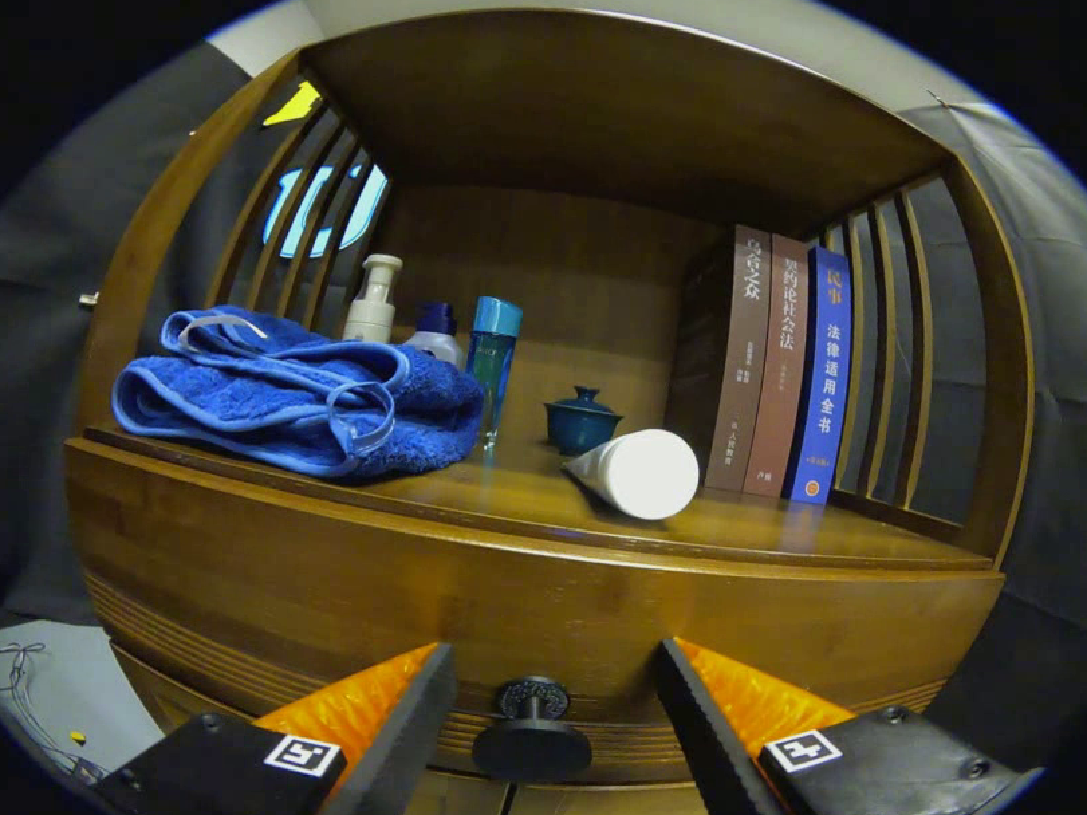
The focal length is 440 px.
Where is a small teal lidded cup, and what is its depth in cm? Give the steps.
Position in the image: (582, 421)
Opposite edges: (547, 440), (605, 406)
Span in the image = √((605 - 547)² + (440 - 406)²) = 67 px
Real span ≈ 6.1 cm
Depth = focal length × real span / span in the image = 440 × 6.1 / 67 = 40.1 cm
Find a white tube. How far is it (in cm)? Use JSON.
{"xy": [638, 473], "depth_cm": 16.0}
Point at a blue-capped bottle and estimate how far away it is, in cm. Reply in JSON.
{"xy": [493, 357], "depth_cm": 34.5}
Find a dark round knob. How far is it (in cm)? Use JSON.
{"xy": [531, 735], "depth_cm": 10.4}
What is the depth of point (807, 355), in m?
0.321
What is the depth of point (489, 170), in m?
0.393
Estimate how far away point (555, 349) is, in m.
0.471
